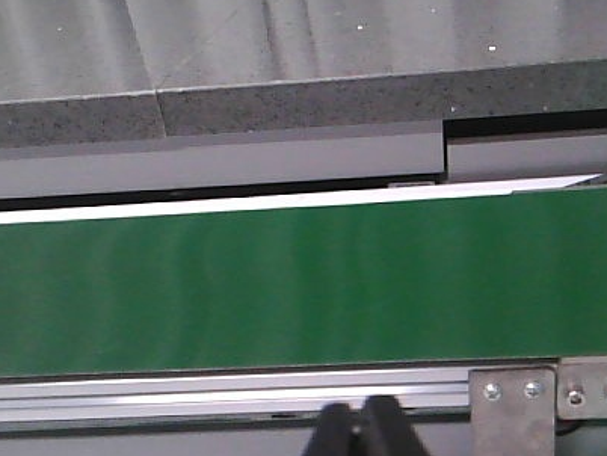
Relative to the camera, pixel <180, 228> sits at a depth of 43.2 cm.
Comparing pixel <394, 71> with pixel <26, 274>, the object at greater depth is pixel <394, 71>.
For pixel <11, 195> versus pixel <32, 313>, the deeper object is pixel <11, 195>.
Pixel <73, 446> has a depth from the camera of 39.7 cm.
